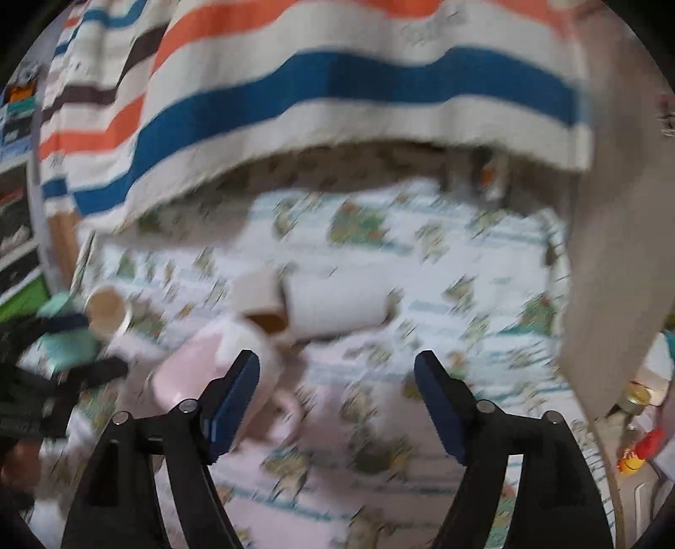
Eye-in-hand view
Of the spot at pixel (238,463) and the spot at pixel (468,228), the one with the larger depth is the spot at pixel (468,228).
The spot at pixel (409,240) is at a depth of thirty-two centimetres.
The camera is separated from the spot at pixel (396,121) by twenty-eight centimetres.
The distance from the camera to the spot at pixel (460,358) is thirty centimetres.
